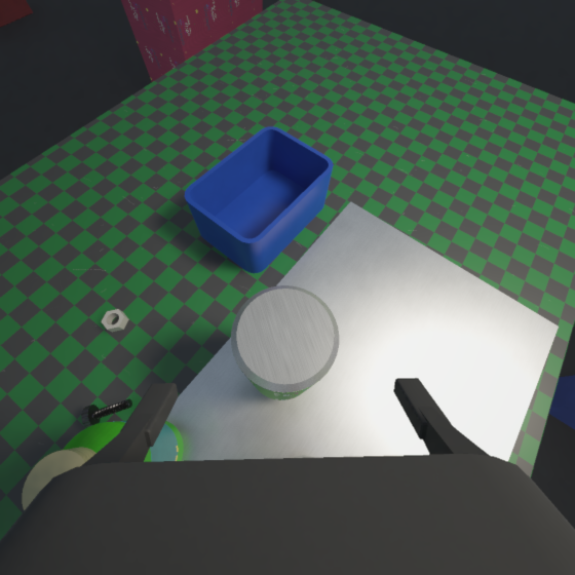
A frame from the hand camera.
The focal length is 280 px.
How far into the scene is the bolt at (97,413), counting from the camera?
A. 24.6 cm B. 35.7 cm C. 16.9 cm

A. 24.6 cm

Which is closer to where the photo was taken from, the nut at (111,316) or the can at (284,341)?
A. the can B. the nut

A. the can

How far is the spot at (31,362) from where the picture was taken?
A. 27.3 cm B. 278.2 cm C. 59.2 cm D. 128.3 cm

A. 27.3 cm

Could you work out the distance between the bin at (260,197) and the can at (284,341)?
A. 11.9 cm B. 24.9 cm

B. 24.9 cm

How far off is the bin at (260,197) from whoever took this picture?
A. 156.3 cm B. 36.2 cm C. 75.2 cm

B. 36.2 cm

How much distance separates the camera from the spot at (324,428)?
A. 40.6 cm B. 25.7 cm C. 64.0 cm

B. 25.7 cm

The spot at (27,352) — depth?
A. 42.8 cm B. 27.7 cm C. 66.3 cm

B. 27.7 cm

